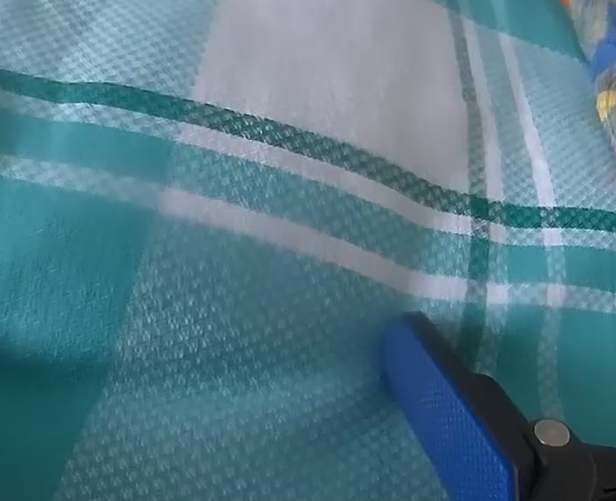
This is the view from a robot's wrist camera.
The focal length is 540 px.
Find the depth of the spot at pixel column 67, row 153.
9.1 centimetres
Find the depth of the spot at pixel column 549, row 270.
11.5 centimetres
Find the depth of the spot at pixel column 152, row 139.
9.8 centimetres
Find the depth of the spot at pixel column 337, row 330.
9.6 centimetres
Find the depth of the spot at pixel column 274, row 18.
12.7 centimetres
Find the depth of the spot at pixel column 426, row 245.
10.9 centimetres
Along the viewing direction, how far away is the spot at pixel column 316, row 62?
12.3 centimetres
